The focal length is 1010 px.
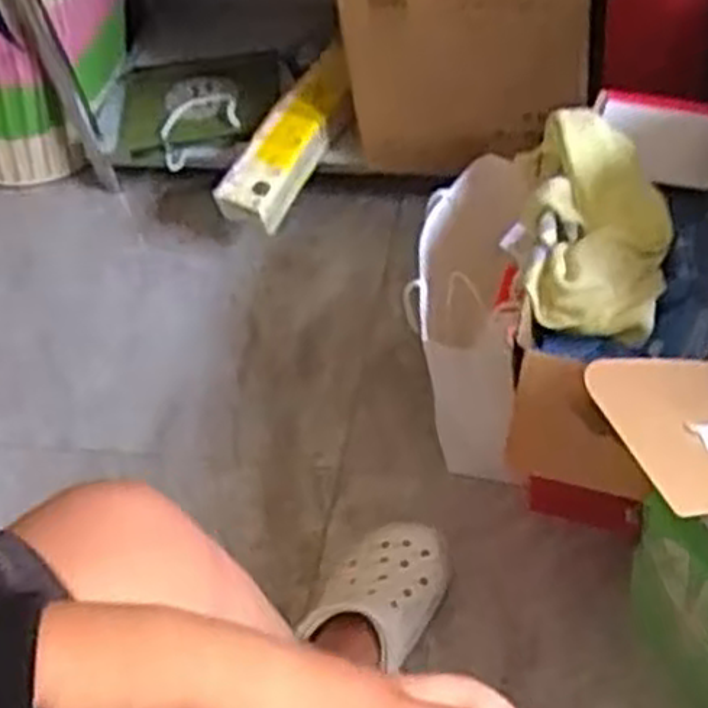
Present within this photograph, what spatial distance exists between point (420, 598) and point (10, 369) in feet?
2.268

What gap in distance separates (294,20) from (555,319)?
906 mm

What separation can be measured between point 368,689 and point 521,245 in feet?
2.133

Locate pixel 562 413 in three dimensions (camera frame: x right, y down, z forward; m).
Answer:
(0.187, 0.053, 0.895)

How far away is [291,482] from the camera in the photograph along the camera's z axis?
1.183 m

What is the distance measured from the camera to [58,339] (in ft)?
4.663

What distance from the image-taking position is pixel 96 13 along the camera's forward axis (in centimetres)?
160.3

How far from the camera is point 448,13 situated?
3.927 feet

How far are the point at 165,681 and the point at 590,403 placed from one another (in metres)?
0.364

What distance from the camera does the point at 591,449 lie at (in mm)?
879

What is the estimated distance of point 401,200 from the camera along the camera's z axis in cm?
144.6

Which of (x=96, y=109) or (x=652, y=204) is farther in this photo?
(x=96, y=109)

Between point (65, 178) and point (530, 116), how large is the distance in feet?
2.271

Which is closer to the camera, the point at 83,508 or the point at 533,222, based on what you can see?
the point at 83,508

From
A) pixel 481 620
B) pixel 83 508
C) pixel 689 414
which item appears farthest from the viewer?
pixel 481 620

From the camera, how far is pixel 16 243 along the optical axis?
1.534 meters

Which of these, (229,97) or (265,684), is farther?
(229,97)

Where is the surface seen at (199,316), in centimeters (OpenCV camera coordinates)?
(-19.7, -4.3, 137.9)

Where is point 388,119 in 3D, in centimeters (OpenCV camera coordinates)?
(4.9, -28.9, 133.7)

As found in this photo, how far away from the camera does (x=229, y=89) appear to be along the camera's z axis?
154.8cm

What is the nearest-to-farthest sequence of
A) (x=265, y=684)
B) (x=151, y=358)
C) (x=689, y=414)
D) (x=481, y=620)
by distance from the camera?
(x=265, y=684) → (x=689, y=414) → (x=481, y=620) → (x=151, y=358)

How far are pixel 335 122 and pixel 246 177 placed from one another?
0.588ft

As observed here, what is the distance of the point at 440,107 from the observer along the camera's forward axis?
130.4 cm
